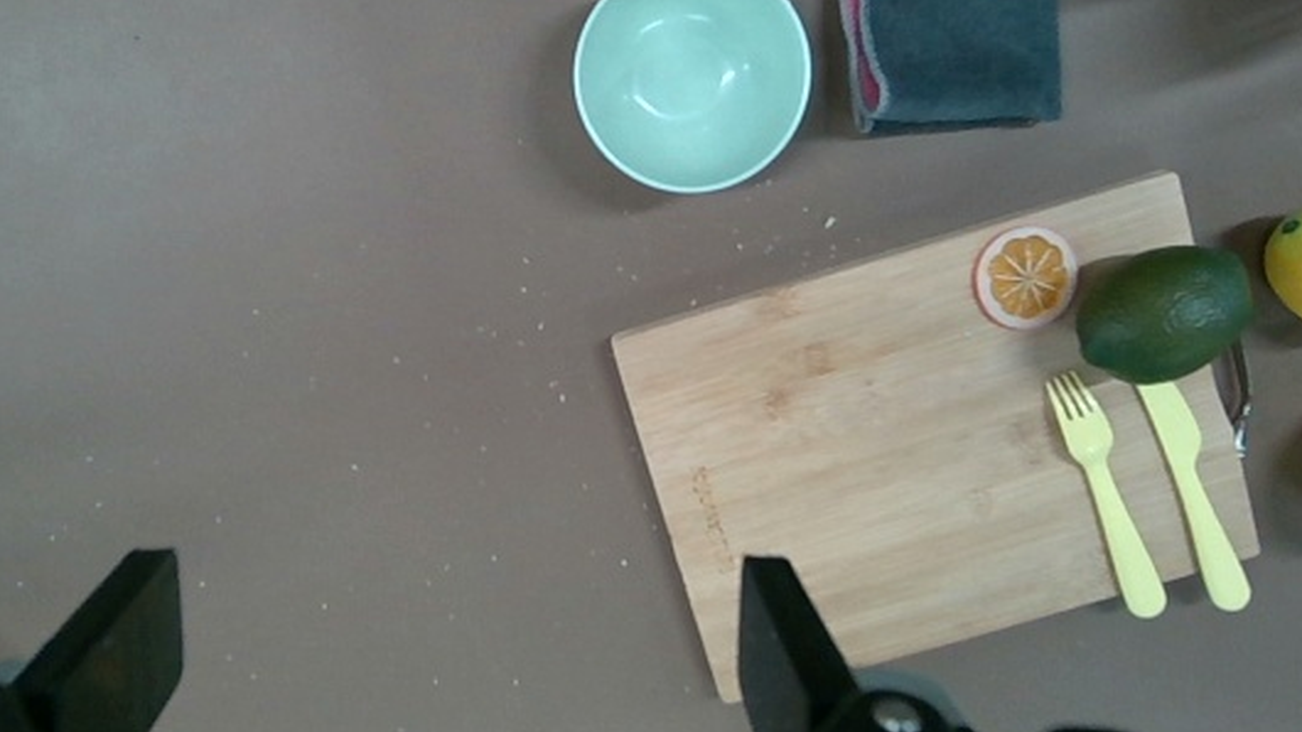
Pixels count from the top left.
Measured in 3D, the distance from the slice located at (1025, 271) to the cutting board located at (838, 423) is 5.3 inches.
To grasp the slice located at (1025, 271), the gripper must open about 2.2 inches.
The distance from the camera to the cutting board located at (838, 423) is 21.5 inches.
